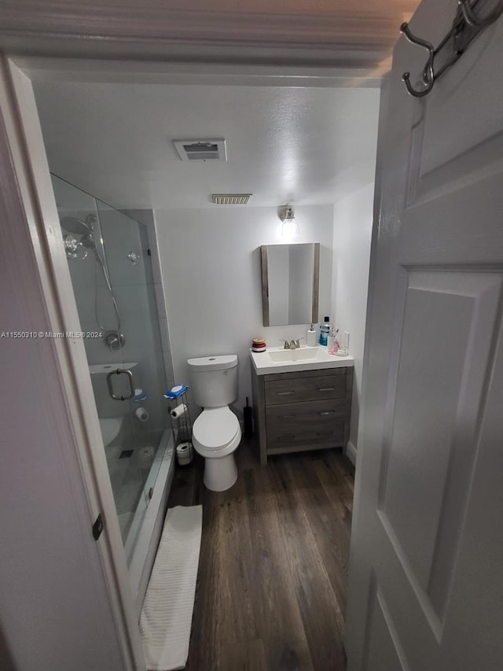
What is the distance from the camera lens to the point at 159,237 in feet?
6.47

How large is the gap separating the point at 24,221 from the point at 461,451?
34.9 inches

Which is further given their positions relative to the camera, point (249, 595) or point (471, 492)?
point (249, 595)

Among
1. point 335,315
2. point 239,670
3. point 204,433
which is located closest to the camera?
point 239,670

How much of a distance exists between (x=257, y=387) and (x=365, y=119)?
1.61m

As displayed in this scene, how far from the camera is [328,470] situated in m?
1.90

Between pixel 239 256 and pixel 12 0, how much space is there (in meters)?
1.71

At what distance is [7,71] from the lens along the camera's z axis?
452 millimetres

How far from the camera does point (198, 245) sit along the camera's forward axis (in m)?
2.02

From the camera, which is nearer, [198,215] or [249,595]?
[249,595]

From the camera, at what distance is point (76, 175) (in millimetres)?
1235

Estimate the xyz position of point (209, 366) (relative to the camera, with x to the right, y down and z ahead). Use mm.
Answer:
(-347, 259, 1987)

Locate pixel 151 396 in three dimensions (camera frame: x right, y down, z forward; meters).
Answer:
(-0.82, 0.50, 1.97)

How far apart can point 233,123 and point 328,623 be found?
2.09 m

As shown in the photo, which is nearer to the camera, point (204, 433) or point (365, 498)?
point (365, 498)

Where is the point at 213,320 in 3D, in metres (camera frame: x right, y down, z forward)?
(-0.34, -0.13, 2.17)

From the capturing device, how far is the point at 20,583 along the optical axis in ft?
2.03

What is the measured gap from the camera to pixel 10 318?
50cm

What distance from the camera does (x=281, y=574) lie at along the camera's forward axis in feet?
4.14

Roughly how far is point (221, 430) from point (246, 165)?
165 cm

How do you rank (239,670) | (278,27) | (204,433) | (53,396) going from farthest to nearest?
1. (204,433)
2. (239,670)
3. (53,396)
4. (278,27)

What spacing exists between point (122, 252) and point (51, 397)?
4.71ft

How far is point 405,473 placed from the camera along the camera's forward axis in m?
0.52
